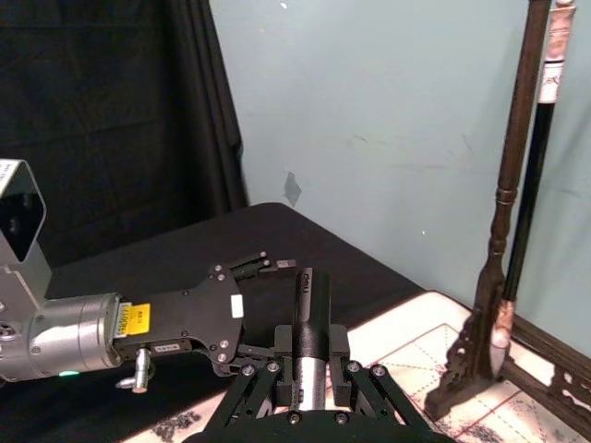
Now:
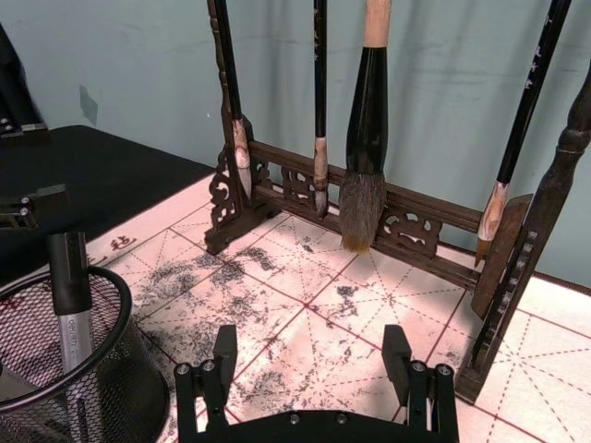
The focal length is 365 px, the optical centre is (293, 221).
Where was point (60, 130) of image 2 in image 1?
[262, 205]
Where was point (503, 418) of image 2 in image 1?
out of view
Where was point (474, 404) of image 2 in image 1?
out of view
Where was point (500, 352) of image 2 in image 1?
out of view
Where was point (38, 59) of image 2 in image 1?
[257, 144]
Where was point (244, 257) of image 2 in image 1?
[472, 437]
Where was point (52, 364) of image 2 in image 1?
out of view
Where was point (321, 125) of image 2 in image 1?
out of view
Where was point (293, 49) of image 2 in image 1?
[566, 200]
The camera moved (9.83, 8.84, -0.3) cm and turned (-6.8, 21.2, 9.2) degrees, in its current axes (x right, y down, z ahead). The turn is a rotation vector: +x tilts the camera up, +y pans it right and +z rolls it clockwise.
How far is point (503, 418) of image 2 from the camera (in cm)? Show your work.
Match in image 1: out of view, so can't triangulate
Depth by eye ≈ 21.9 cm
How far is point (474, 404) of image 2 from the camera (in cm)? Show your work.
Match in image 1: out of view, so can't triangulate
Depth by eye ≈ 22.7 cm
